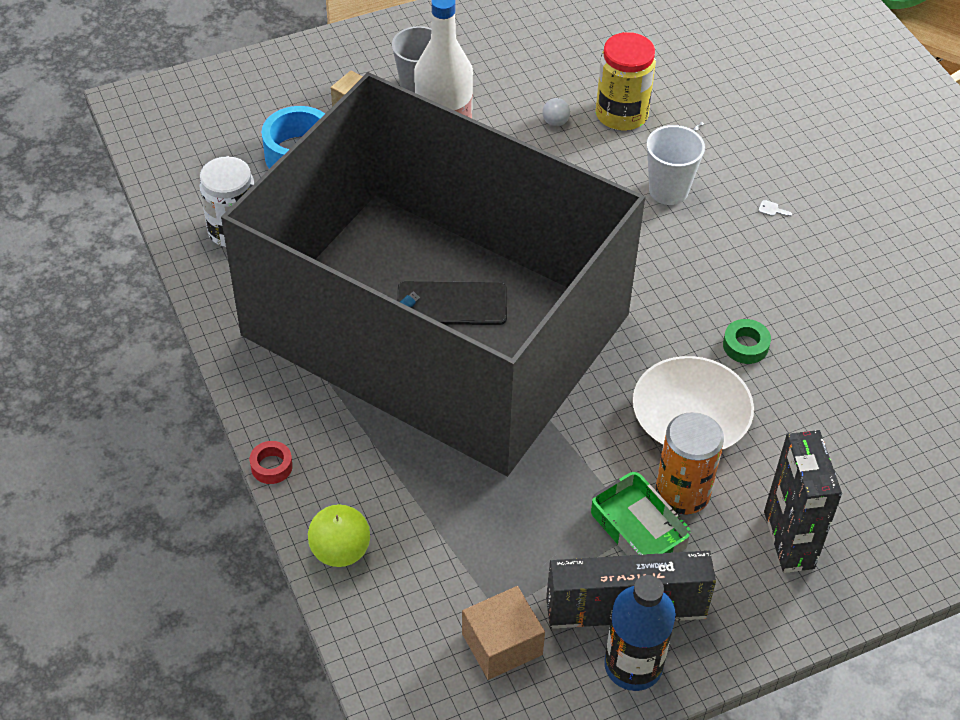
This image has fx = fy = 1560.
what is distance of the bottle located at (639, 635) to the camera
1.61 m
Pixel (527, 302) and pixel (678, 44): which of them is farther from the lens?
Pixel (678, 44)
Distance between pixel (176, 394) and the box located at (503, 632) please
1.38 m
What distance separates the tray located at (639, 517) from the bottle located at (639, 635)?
0.25 m
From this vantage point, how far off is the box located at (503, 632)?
1.68 m
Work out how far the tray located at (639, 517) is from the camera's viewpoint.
1.83 m
